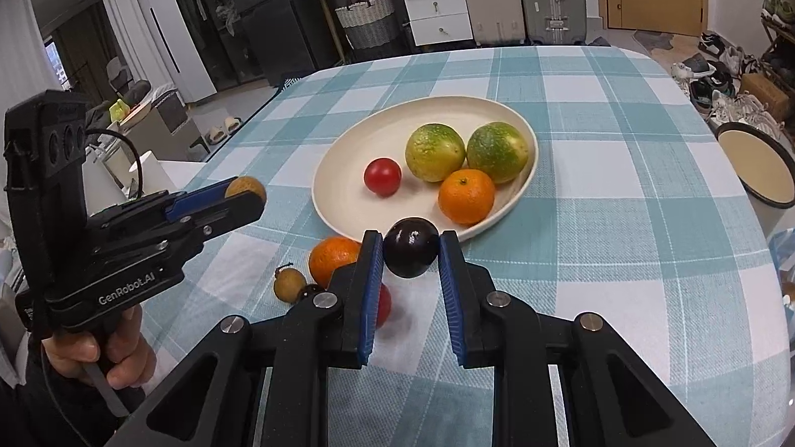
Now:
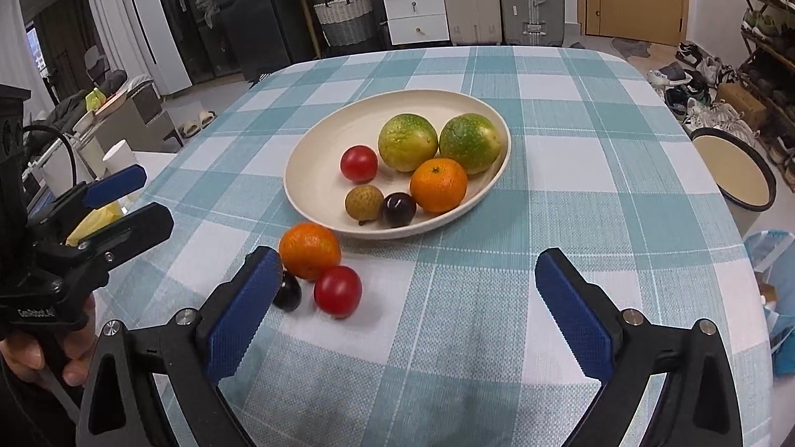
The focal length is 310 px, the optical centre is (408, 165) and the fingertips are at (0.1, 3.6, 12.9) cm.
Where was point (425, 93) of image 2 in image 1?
[450, 100]
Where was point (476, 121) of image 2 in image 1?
[502, 131]
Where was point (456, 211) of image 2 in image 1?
[485, 223]
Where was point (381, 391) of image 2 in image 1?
[409, 401]
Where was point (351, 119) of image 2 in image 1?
[378, 127]
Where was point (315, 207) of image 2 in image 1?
[343, 219]
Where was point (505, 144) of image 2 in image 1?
[533, 151]
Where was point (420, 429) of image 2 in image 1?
[446, 438]
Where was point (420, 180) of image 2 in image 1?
[448, 192]
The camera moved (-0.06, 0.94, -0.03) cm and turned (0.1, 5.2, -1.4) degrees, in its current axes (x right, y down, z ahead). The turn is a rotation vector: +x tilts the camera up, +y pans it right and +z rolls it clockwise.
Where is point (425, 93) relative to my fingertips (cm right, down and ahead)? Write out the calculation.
Match in image 1: (450, 100)
Lens distortion: small
Corrected for the turn = (450, 100) rotated by (-0.1, -5.2, 1.4) degrees = (423, 102)
Disparity in y = 102 - 93 = 9 px, too small to triangulate
Estimated depth ≈ 34.8 cm
Right of the camera ≈ 1.9 cm
Down from the camera ≈ -8.3 cm
From the fingertips = (right, down, depth) - fingertips = (1.9, -8.3, 34.8) - (0.1, 3.6, 12.9) = (1.8, -11.9, 21.9) cm
Would the fingertips close on that exact spot? no
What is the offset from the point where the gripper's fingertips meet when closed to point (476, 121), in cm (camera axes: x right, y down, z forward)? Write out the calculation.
Match in image 1: (502, 131)
Lens distortion: small
Corrected for the turn = (502, 131) rotated by (-0.1, -5.2, 1.4) degrees = (473, 134)
Disparity in y = 134 - 121 = 13 px
Pixels from centre = 134 - 165 = -31 px
Depth = (focal length × move down - pixels from centre × move ahead) / disparity = (310 × 0.94 - (-31) × (-0.03)) / 13 = (291.4 - 0.93) / 13 = 290.47 / 13 = 22.3 cm
Right of the camera = (x - centre x) × depth / focal length = (476 - 408) × 22.3 / 310 = 4.9 cm
Down from the camera = (y - centre y) × depth / focal length = (121 - 165) × 22.3 / 310 = -3.2 cm
From the fingertips = (right, down, depth) - fingertips = (4.9, -3.2, 22.3) - (0.1, 3.6, 12.9) = (4.8, -6.8, 9.4) cm
Would the fingertips close on that exact spot? no
